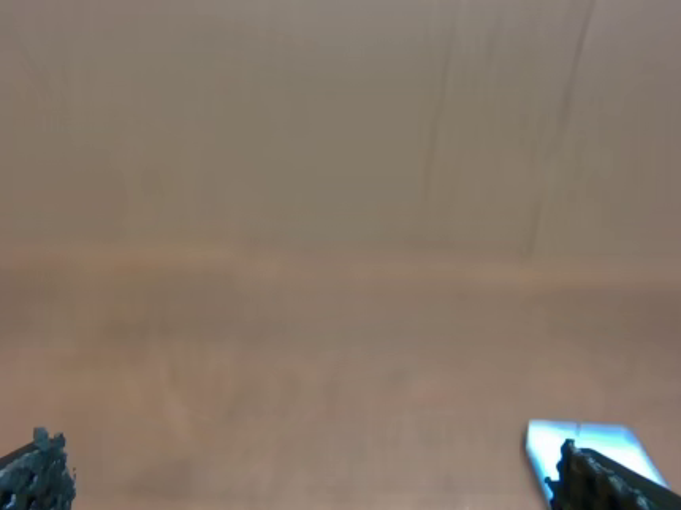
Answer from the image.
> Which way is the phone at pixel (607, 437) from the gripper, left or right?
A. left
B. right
B
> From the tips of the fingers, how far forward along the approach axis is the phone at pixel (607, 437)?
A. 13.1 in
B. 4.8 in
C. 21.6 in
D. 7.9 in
D
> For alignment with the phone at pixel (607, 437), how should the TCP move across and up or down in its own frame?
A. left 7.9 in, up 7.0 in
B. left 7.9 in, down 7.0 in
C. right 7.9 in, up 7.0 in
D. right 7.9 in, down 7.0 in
D
